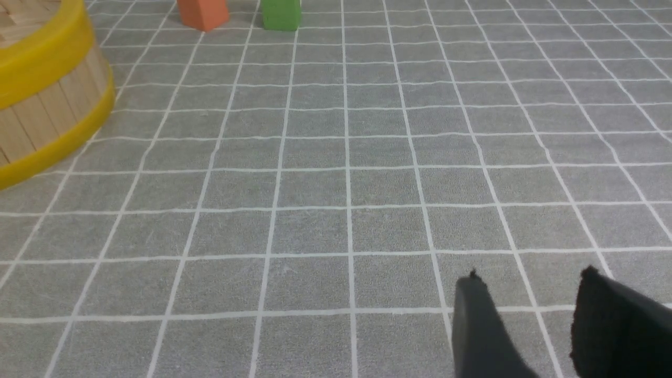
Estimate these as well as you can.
viewer distance to point x=625, y=247 (cm): 28.5
viewer distance to point x=23, y=244 (cm): 29.3
viewer distance to point x=628, y=308 (cm): 9.2
viewer distance to point x=297, y=263 (cm): 27.9
viewer distance to point x=311, y=31 (cm): 50.7
viewer distance to point x=283, y=289 (cm): 26.6
depth reading for point x=576, y=289 (cm): 26.3
range point x=628, y=308 to point x=283, y=289 (cm): 19.8
